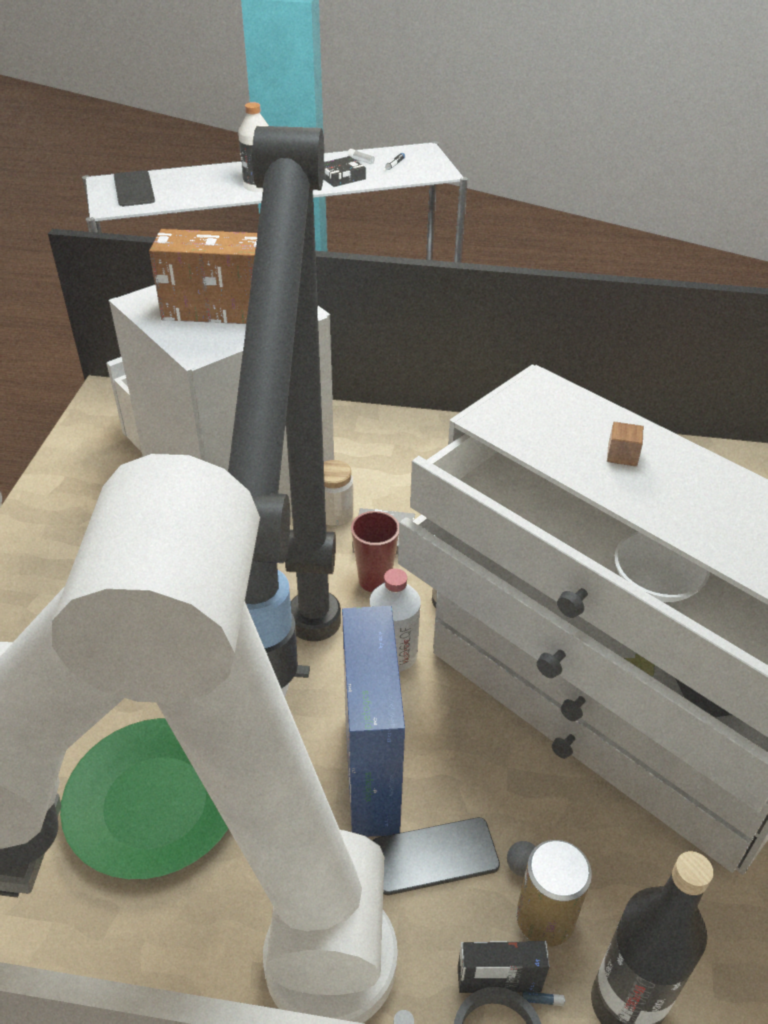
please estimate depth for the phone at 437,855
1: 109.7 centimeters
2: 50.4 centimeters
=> 1
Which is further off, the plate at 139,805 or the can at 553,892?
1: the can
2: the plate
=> 2
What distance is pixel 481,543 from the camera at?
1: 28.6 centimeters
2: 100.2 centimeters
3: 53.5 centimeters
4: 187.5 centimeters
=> 2
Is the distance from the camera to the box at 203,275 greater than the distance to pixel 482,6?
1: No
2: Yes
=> 1
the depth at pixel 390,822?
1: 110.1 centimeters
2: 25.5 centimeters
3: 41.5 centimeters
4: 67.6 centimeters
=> 1
